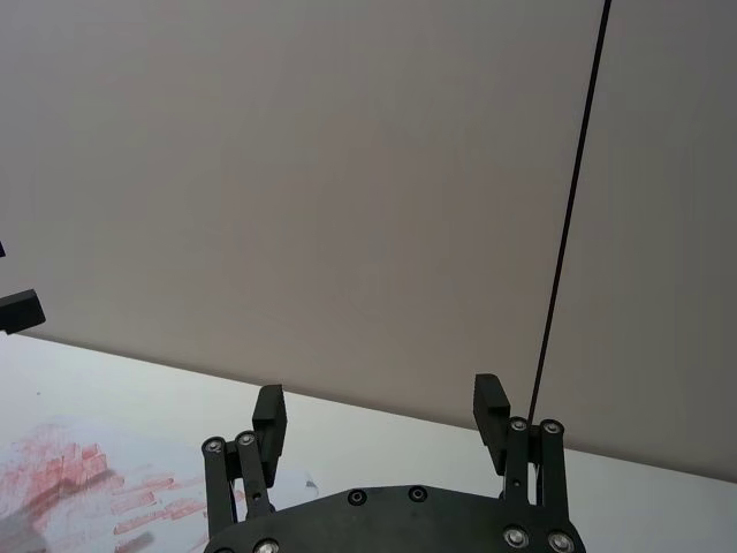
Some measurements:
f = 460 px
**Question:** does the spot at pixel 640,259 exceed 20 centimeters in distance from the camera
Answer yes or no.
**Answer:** yes

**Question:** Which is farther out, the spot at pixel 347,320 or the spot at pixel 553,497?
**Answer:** spot at pixel 347,320

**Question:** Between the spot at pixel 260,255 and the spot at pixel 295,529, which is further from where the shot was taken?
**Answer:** spot at pixel 260,255

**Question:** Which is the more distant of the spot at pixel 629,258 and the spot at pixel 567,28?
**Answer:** spot at pixel 629,258

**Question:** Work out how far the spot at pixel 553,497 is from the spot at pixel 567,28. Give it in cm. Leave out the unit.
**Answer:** 31.2

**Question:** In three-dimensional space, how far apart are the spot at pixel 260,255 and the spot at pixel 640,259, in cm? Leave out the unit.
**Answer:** 33.5

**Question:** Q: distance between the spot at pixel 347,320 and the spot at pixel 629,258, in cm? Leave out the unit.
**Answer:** 25.3

